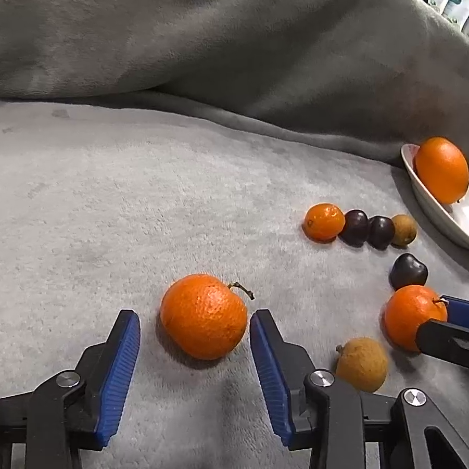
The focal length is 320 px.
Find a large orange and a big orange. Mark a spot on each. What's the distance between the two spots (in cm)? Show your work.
Large orange: at (202, 316), depth ~ 11.7 cm
Big orange: at (442, 170), depth ~ 25.9 cm
Gap across the image ~ 27.8 cm
Depth gap = 25.9 - 11.7 = 14.2 cm
Total distance = sqrt(gap across the image**2 + depth gap**2) = sqrt(27.8**2 + 14.2**2) = 31.2 cm
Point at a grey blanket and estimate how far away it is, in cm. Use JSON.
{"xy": [223, 3], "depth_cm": 19.3}
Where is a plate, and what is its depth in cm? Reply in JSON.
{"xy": [468, 222], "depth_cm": 28.2}
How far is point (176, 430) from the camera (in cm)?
10.7
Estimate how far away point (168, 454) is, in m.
0.099
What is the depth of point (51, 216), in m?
0.161
